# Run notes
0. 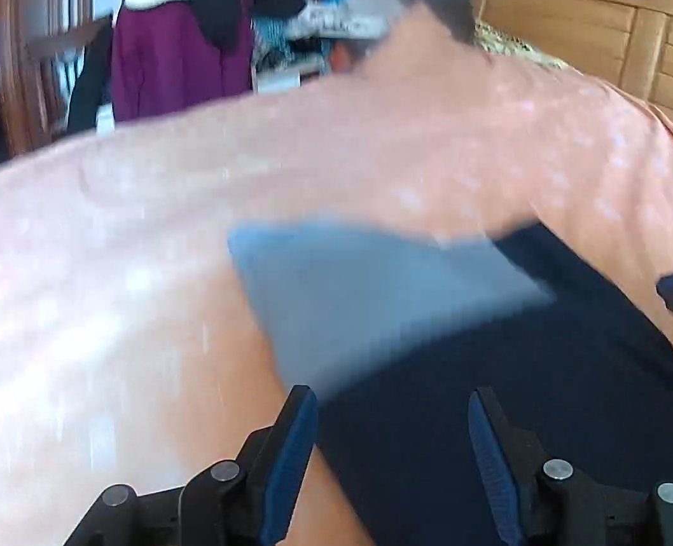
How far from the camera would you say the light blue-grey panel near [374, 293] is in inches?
The camera is 10.3 inches from the light blue-grey panel near [374, 293].
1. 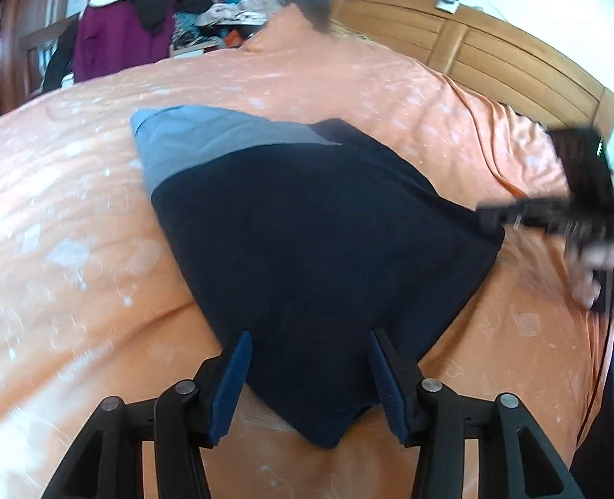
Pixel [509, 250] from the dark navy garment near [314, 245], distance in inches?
The distance is about 9.5 inches.
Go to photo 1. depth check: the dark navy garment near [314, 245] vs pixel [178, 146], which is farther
I'd go with pixel [178, 146].
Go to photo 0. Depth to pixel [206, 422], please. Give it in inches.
It's 8.7 inches away.
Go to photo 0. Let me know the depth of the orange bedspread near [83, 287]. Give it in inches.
12.3 inches or so.
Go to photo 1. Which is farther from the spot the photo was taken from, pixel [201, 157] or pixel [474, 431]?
It would be pixel [201, 157].
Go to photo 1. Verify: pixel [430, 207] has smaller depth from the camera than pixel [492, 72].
Yes
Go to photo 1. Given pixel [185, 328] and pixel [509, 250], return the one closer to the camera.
It looks like pixel [185, 328] is nearer.
